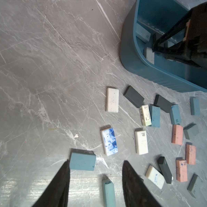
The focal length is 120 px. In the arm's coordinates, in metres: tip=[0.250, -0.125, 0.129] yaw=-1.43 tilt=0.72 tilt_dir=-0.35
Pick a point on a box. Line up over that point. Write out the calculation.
Box: pixel (150, 71)
Where the gripper would land: (71, 143)
Offset right in the picture ≈ 0.135 m
Offset up in the picture ≈ 0.120 m
Picture right, in the arm's axes = (cos(yaw), sin(yaw)) = (cos(-1.43), sin(-1.43)) = (0.140, -0.990)
Picture up, in the arm's axes = (-sin(yaw), cos(yaw)) = (0.990, 0.140)
Move = offset right × picture right + offset up × picture up = 0.135 × (0.140, -0.990) + 0.120 × (0.990, 0.140) = (0.138, -0.117) m
New position = tip + move = (0.250, -0.125) + (0.138, -0.117) = (0.388, -0.242) m
Length of the move = √(0.138² + (-0.117)²) = 0.181 m
Lined up before moving (within 0.02 m)? 0.181 ≥ 0.02, so no
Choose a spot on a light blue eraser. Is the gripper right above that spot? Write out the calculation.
Light blue eraser: pixel (82, 162)
Where the gripper would land: (71, 143)
Offset right in the picture ≈ 0.016 m
Offset up in the picture ≈ -0.030 m
Picture right, in the arm's axes = (cos(yaw), sin(yaw)) = (cos(-1.43), sin(-1.43)) = (0.140, -0.990)
Picture up, in the arm's axes = (-sin(yaw), cos(yaw)) = (0.990, 0.140)
Move = offset right × picture right + offset up × picture up = 0.016 × (0.140, -0.990) + (-0.030) × (0.990, 0.140) = (-0.027, -0.020) m
New position = tip + move = (0.250, -0.125) + (-0.027, -0.020) = (0.223, -0.145) m
Length of the move = √((-0.027)² + (-0.020)²) = 0.034 m
Lined up (within 0.02 m)? 0.034 ≥ 0.02, so no
